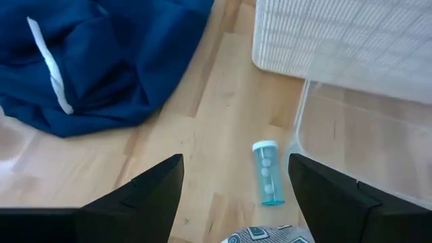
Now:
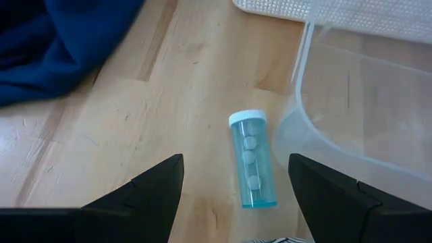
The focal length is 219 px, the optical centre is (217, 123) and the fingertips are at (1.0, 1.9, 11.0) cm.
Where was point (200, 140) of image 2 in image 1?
[232, 160]
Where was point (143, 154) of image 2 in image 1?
[193, 167]
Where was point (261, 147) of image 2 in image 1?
[274, 166]
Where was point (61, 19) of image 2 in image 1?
[144, 74]
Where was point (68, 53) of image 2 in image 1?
[145, 96]
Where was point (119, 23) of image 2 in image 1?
[176, 76]
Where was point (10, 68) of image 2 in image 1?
[108, 106]
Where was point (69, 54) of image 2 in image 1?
[146, 96]
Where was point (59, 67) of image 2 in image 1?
[139, 105]
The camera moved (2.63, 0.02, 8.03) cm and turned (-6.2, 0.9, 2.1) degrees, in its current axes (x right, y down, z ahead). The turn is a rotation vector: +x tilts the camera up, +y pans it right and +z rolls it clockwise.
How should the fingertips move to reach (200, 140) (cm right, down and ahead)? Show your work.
In image 1: (232, 160)
Lens distortion: small
Without the rotation = (232, 160) rotated by (6.2, -0.9, -2.1) degrees = (229, 135)
Shift in x = 229 − 200 = 29 px
Pixels from centre = 229 − 217 = 12 px
Depth = (focal length × move right − pixels from centre × move ahead) / shift = (219 × 2.63 − 12 × 8.03) / 29 = (575.97 − 96.36) / 29 = 479.61 / 29 = 16.5 cm
Right of the camera = (x − centre x) × depth / focal length = (200 − 217) × 16.5 / 219 = -1.3 cm
Down from the camera = (y − centre y) × depth / focal length = (140 − 123) × 16.5 / 219 = 1.3 cm
Offset = (right, down, depth) − fingertips = (-1.3, 1.3, 16.5) − (1.0, 1.9, 11.0) = (-2.3, -0.6, 5.5) cm
Between the fingers? no
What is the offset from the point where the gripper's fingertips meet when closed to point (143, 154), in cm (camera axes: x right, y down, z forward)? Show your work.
In image 1: (193, 167)
Lens distortion: small
Without the rotation = (193, 167) rotated by (6.2, -0.9, -2.1) degrees = (191, 144)
Shift in x = 191 − 143 = 48 px
Pixels from centre = 191 − 217 = -26 px
Depth = (focal length × move right − pixels from centre × move ahead) / shift = (219 × 2.63 − (-26) × 8.03) / 48 = (575.97 − (-208.78)) / 48 = 784.75 / 48 = 16.3 cm
Right of the camera = (x − centre x) × depth / focal length = (143 − 217) × 16.3 / 219 = -5.5 cm
Down from the camera = (y − centre y) × depth / focal length = (154 − 123) × 16.3 / 219 = 2.3 cm
Offset = (right, down, depth) − fingertips = (-5.5, 2.3, 16.3) − (1.0, 1.9, 11.0) = (-6.5, 0.4, 5.3) cm
Between the fingers? no
